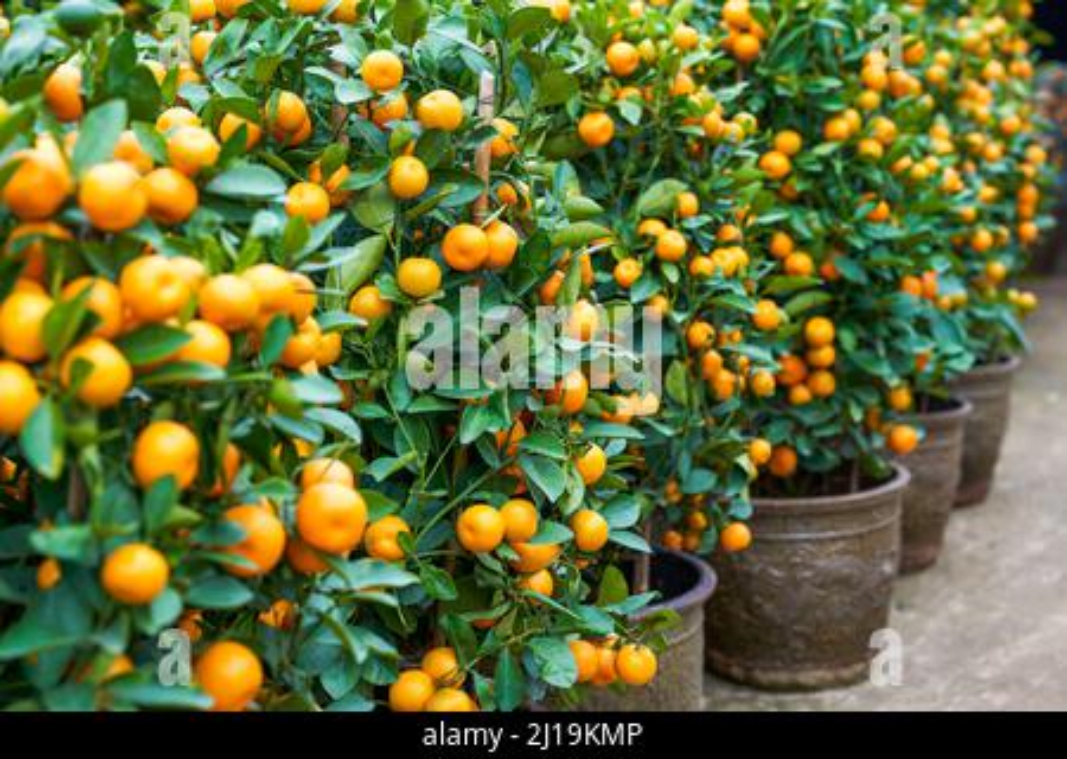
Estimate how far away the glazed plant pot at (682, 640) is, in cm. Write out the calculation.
Endpoints: (657, 549), (656, 711)
Real size ≈ 30.1 cm
Size in pixels = √((657 − 656)² + (711 − 549)²) = 162 px
Focal length ≈ 1360 px
Depth = focal length × real size ÷ size in pixels = 1360 × 30.1 ÷ 162 = 252.7 cm
